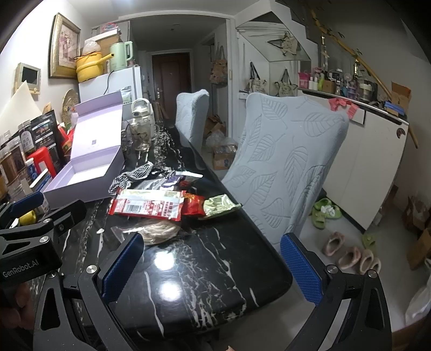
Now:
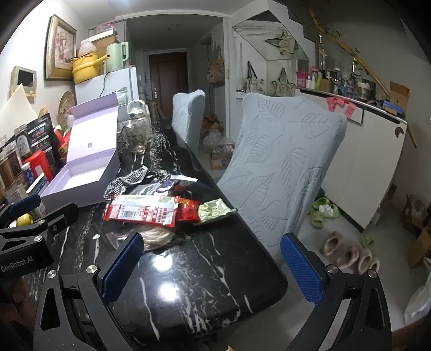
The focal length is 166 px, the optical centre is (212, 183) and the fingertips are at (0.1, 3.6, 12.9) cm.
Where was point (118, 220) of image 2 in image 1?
[123, 214]
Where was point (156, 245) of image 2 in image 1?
[162, 239]
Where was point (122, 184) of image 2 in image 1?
[128, 179]
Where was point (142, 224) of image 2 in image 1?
[147, 218]
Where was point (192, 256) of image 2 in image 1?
[197, 250]
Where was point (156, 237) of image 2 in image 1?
[161, 231]
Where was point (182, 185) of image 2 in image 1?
[187, 181]
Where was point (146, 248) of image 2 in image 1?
[151, 242]
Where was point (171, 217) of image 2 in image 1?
[177, 211]
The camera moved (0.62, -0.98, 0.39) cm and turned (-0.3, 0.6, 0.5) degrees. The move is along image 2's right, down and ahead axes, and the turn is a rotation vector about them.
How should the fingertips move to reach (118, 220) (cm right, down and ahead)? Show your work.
Match in image 1: (123, 214)
Lens distortion: too large to triangulate
Estimated depth ≈ 24.9 cm
Right of the camera ≈ -16.2 cm
Down from the camera ≈ 6.3 cm
From the fingertips = (right, down, depth) - fingertips = (-16.2, 6.3, 24.9) - (0.1, 3.6, 12.9) = (-16.3, 2.7, 12.0) cm
Would closing now pinch that exact spot? no
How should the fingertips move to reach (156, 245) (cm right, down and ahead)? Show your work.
Match in image 1: (162, 239)
Lens distortion: small
Corrected for the turn = (162, 239) rotated by (0.3, -0.6, -0.5) degrees = (161, 239)
Disparity in y = 239 - 245 = -6 px, too small to triangulate
Estimated depth ≈ 23.7 cm
Right of the camera ≈ -8.7 cm
Down from the camera ≈ 9.7 cm
From the fingertips = (right, down, depth) - fingertips = (-8.7, 9.7, 23.7) - (0.1, 3.6, 12.9) = (-8.8, 6.1, 10.8) cm
Would closing now pinch that exact spot? no
